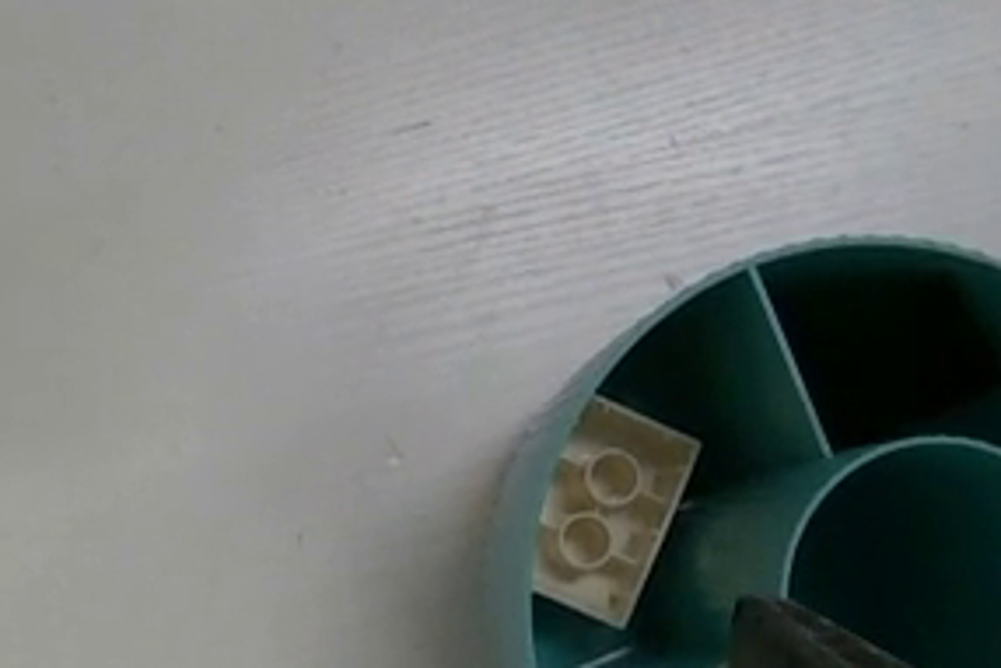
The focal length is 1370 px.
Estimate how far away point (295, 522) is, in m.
0.360
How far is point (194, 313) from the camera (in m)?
0.362
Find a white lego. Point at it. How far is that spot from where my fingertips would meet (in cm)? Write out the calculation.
Where the fingertips would meet: at (313, 626), depth ≈ 14.9 cm
White lego: at (624, 466), depth ≈ 32.0 cm
Ahead = object depth - fingertip depth = 32.0 - 14.9 = 17.1 cm
Right of the fingertips ≈ 6.6 cm
Down from the fingertips ≈ -1.9 cm
Straight-line distance = sqrt(ahead^2 + right^2 + down^2) = sqrt(17.1^2 + 6.6^2 + (-1.9)^2) = 18.4 cm
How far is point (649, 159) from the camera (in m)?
0.373
